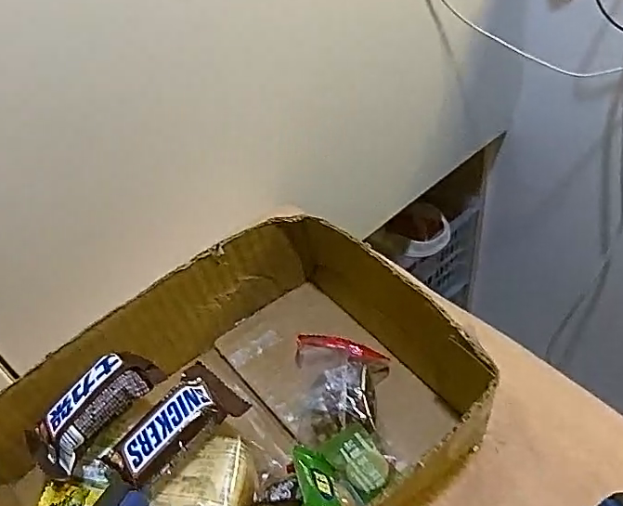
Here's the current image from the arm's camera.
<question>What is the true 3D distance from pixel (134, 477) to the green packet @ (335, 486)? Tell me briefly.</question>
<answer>That's roughly 3.9 inches.</answer>
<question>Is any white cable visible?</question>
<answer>Yes, a white cable hangs at the top right.</answer>
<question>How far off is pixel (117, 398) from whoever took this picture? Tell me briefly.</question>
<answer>Somewhere near 10.6 inches.</answer>
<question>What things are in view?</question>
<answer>Open cardboard box, wrapped snacks, clear plastic bag with red top, cables, white basket.</answer>
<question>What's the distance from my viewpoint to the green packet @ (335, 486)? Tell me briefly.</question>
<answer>Roughly 10.4 inches from the viewpoint.</answer>
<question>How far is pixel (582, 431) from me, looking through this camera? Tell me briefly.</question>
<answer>Roughly 11.2 inches.</answer>
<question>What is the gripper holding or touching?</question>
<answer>No gripper is clearly visible, and nothing is seen being held.</answer>
